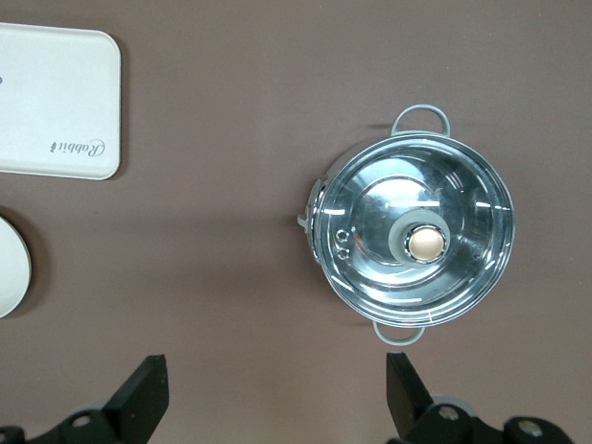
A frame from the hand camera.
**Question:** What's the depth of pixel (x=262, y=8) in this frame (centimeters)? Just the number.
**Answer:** 54.5

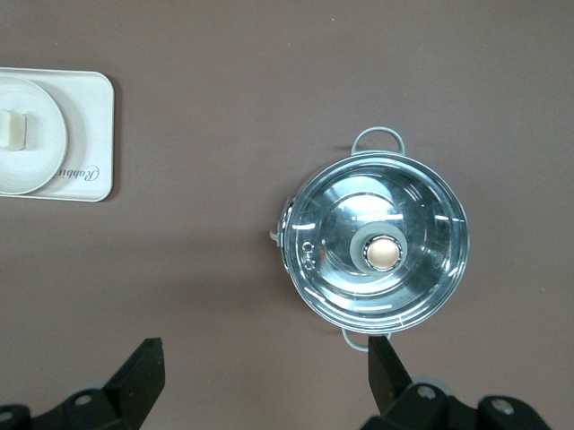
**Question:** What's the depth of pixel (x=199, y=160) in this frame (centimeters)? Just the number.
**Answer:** 59.4

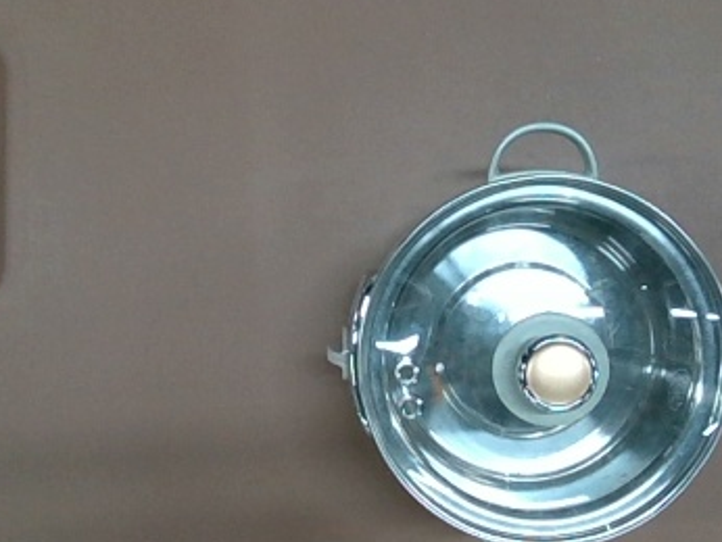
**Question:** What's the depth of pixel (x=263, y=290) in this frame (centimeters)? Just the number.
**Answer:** 65.8

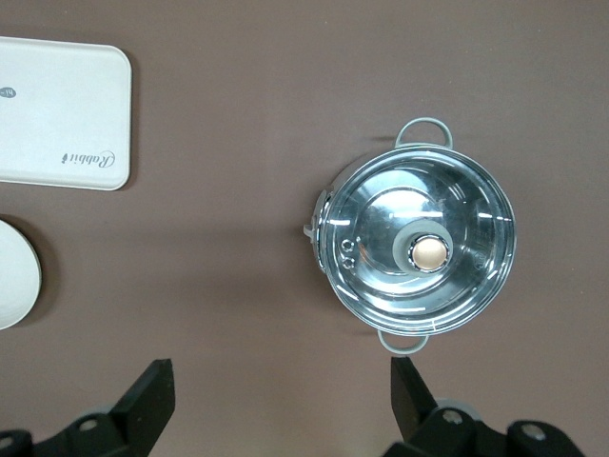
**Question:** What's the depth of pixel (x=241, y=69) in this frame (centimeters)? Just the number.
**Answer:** 56.4

